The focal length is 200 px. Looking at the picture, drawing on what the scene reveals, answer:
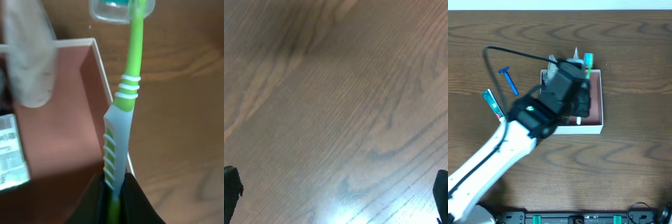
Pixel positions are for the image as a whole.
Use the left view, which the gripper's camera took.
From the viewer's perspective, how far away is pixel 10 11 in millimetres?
134

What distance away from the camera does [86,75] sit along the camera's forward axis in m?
0.29

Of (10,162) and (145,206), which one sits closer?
(145,206)

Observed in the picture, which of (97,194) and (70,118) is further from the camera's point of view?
(70,118)

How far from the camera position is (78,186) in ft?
0.93

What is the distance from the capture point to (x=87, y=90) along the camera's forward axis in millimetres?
303

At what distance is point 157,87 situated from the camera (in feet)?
1.20

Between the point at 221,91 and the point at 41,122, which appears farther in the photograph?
the point at 221,91

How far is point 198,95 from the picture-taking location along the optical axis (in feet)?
1.30

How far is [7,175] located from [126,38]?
0.29 meters

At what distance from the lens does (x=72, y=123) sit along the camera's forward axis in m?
0.30

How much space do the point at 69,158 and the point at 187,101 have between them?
0.789 ft

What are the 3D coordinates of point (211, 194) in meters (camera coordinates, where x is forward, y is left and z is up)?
(0.361, -0.177, -0.147)

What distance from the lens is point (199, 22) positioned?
43.9 cm

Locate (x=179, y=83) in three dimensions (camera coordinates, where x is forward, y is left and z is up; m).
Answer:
(0.386, -0.128, 0.054)

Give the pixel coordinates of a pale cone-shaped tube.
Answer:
(30, 59)

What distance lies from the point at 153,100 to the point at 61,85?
0.525ft

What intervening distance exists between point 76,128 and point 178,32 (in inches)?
11.25

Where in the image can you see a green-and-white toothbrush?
(120, 118)
